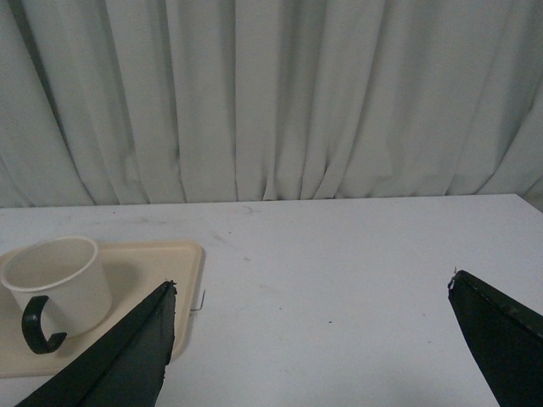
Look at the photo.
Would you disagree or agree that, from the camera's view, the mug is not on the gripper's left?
disagree
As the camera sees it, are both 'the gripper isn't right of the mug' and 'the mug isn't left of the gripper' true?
no
